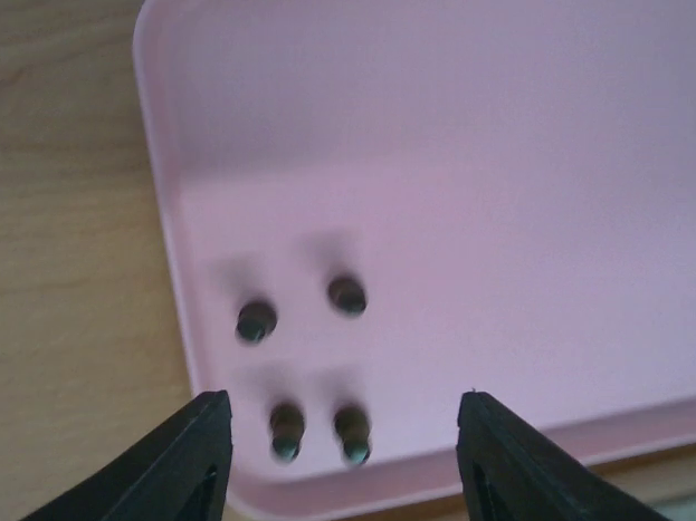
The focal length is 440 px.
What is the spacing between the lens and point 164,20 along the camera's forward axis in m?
0.167

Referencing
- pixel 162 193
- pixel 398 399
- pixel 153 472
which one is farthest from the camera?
pixel 398 399

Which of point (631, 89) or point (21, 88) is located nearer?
point (21, 88)

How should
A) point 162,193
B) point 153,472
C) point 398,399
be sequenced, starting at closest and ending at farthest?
1. point 153,472
2. point 162,193
3. point 398,399

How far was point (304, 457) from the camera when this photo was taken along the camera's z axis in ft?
0.599

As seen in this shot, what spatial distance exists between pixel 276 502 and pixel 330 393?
48 mm

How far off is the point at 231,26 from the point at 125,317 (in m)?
0.124

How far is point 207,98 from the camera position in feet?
0.564

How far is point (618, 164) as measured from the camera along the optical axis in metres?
0.191

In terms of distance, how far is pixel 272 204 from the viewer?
177 mm

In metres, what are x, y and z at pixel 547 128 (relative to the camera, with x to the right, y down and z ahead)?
(0.086, -0.057, 0.187)

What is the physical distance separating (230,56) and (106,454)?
0.556ft

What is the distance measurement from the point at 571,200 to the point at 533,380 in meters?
0.081

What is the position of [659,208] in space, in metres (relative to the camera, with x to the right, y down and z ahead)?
(0.139, -0.023, 0.194)

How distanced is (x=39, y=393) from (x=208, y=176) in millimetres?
111

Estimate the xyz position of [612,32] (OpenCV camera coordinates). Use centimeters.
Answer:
(11.4, -9.9, 18.8)

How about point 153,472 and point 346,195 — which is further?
point 346,195

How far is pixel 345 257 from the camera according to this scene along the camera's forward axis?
181 mm

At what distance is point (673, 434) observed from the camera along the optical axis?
0.188 m

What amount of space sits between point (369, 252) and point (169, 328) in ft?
0.287

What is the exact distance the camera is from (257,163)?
175 mm

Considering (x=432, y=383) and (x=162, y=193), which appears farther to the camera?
(x=432, y=383)

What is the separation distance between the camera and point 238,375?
0.178 meters
